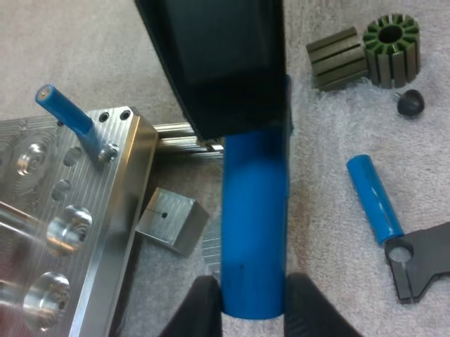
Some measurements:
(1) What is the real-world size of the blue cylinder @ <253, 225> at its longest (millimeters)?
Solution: Around 43 mm, longest side.
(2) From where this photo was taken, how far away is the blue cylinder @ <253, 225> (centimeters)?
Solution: The depth is 9.3 cm.
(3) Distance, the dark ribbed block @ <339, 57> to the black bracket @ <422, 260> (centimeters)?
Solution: About 16.4 cm apart.
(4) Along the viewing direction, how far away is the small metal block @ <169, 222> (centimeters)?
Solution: Roughly 32.9 cm from the viewpoint.
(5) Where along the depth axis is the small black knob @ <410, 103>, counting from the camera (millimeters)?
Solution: 316 mm or so.
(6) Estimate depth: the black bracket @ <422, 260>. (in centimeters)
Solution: The depth is 26.6 cm.
